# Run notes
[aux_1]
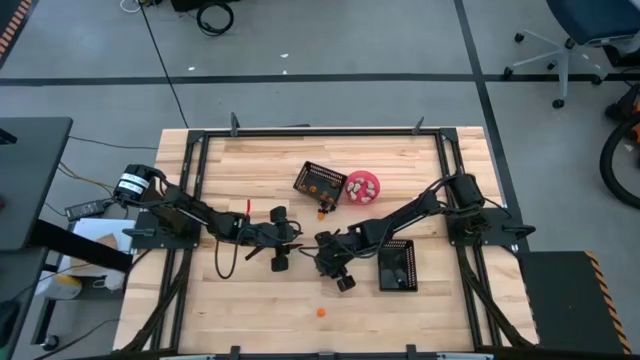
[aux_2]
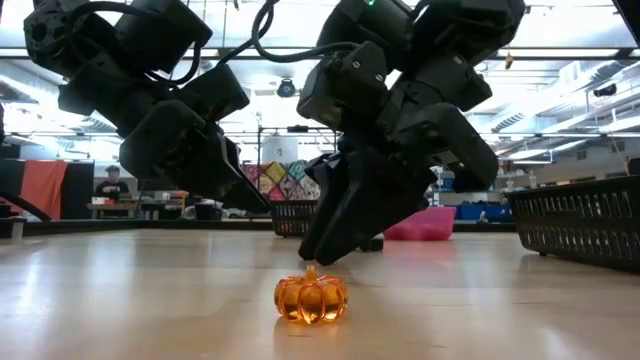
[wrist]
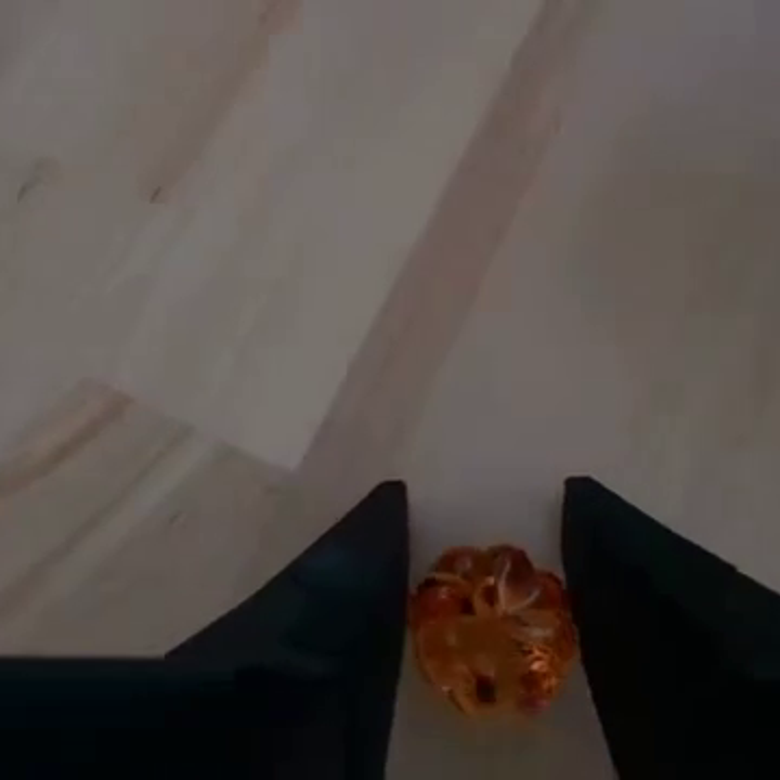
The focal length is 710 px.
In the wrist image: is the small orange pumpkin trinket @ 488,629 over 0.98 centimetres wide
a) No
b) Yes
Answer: b
